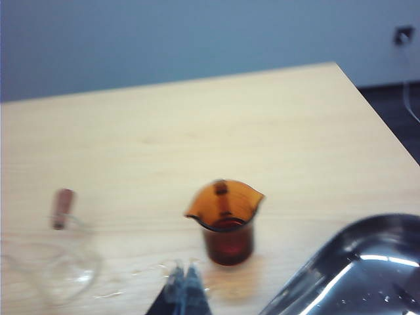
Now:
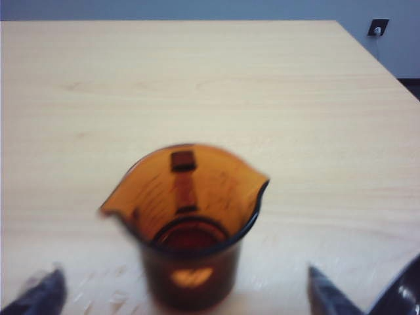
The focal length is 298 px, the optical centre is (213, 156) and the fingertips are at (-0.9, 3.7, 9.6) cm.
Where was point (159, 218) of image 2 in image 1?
[212, 218]
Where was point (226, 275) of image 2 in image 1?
[246, 244]
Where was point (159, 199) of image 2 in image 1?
[211, 208]
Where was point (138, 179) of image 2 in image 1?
[200, 199]
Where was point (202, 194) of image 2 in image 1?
[231, 205]
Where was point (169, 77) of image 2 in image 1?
[208, 127]
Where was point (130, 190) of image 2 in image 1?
[196, 205]
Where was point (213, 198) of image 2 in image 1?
[237, 207]
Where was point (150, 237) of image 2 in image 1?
[209, 226]
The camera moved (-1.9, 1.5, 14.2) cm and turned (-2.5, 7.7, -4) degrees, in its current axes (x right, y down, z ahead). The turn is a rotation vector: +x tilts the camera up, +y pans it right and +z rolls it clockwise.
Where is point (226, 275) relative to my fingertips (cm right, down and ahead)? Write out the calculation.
Match in image 1: (246, 244)
Lens distortion: small
Without the rotation = (246, 244) rotated by (2.5, -7.7, 4) degrees = (200, 230)
Shift in y = 230 - 275 = -45 px
Pixels from centre = 230 - 156 = 74 px
Depth = (focal length * move down - pixels from centre * move ahead) / shift = (298 * 1.5 - 74 * 14.2) / (-45) = (447 - 1050.8) / (-45) = -603.8 / (-45) = 13.4 cm
Right of the camera = (x - centre x) * depth / focal length = (226 - 213) * 13.4 / 298 = 0.6 cm
Down from the camera = (y - centre y) * depth / focal length = (275 - 156) * 13.4 / 298 = 5.4 cm
From the fingertips = (right, down, depth) - fingertips = (0.6, 5.4, 13.4) - (-0.9, 3.7, 9.6) = (1.5, 1.7, 3.8) cm
Is that point where the fingertips would close? no
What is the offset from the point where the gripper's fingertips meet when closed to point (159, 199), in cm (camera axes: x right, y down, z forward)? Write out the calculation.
Match in image 1: (211, 208)
Lens distortion: small
Without the rotation = (211, 208) rotated by (2.5, -7.7, 4) degrees = (168, 194)
Shift in x = 168 - 159 = 9 px, too small to triangulate
Estimated depth ~ 15.0 cm
Right of the camera = (x - centre x) * depth / focal length = (159 - 213) * 15.0 / 298 = -2.7 cm
Down from the camera = (y - centre y) * depth / focal length = (199 - 156) * 15.0 / 298 = 2.2 cm
From the fingertips = (right, down, depth) - fingertips = (-2.7, 2.2, 15.0) - (-0.9, 3.7, 9.6) = (-1.8, -1.5, 5.4) cm
Is that point where the fingertips would close? no
